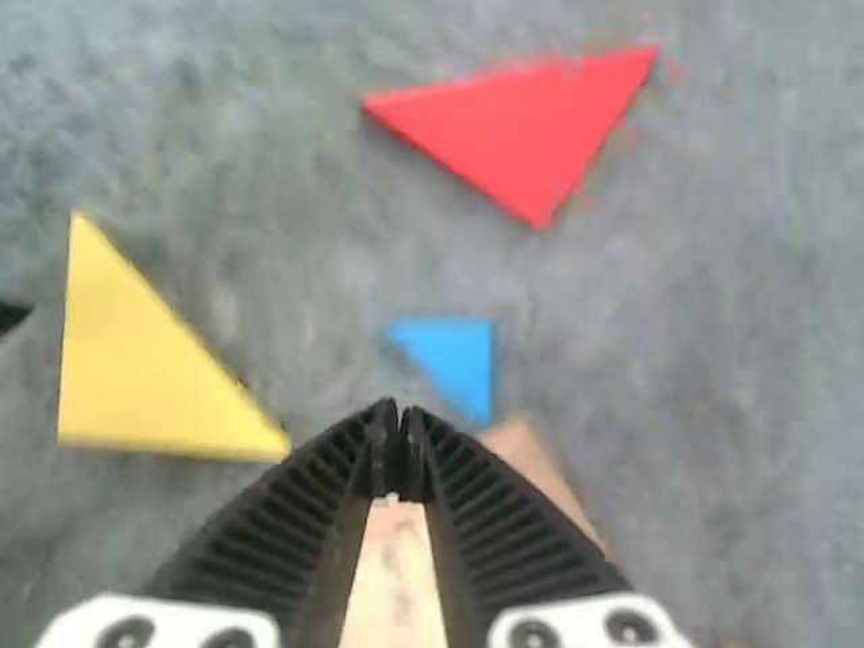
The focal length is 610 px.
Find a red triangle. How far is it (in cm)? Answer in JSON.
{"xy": [520, 116], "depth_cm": 21.0}
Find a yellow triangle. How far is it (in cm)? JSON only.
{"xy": [135, 357], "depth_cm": 19.6}
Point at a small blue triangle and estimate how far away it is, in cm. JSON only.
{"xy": [452, 357], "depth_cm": 21.7}
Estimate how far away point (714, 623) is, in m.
0.237
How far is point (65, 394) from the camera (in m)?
0.193
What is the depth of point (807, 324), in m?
0.230
